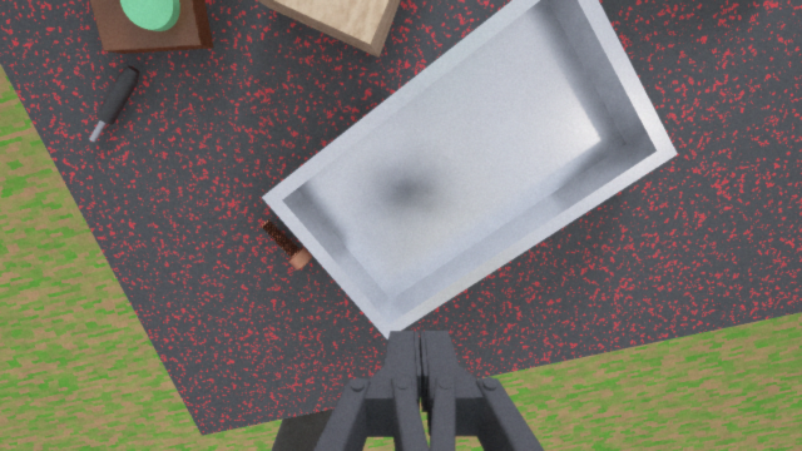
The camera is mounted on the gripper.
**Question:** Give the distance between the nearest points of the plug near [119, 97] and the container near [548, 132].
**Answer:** 107mm

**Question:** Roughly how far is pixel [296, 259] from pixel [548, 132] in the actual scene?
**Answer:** 191mm

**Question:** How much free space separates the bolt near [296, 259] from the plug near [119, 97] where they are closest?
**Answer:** 114mm

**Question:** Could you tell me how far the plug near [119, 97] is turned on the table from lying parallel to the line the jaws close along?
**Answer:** 50 degrees

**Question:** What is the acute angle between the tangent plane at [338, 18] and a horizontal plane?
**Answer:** 26 degrees

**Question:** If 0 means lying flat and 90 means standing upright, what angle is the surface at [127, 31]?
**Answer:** 0 degrees

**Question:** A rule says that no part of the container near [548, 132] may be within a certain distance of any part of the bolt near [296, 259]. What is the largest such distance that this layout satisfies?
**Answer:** 16mm

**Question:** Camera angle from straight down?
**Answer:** 19 degrees

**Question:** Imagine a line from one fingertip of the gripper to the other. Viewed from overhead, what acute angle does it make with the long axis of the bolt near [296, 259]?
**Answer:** 49 degrees

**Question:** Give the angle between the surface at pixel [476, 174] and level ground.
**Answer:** 0 degrees

